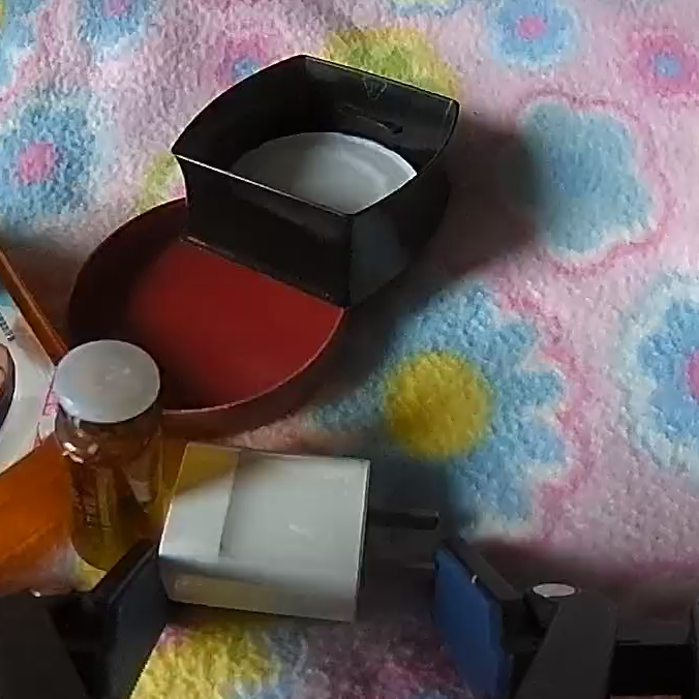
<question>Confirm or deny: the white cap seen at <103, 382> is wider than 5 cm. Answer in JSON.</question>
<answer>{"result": false}</answer>
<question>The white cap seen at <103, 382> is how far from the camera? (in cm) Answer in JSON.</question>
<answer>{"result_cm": 14.1}</answer>
